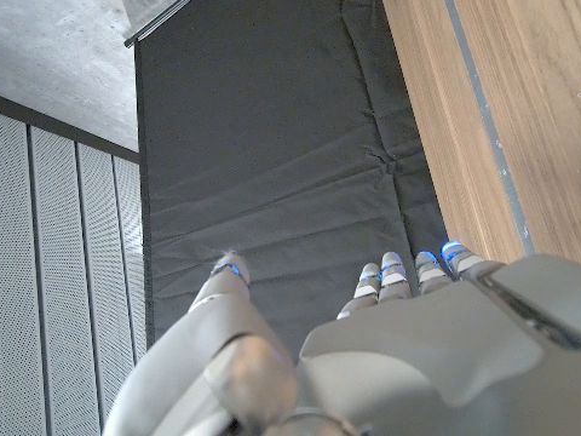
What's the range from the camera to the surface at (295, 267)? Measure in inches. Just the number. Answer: 26.9
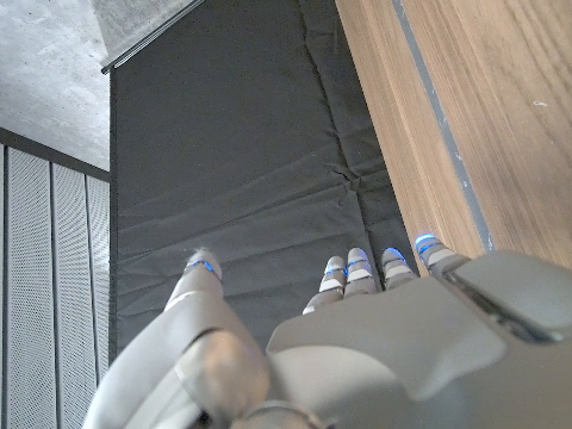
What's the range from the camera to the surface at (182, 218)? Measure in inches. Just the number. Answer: 30.6
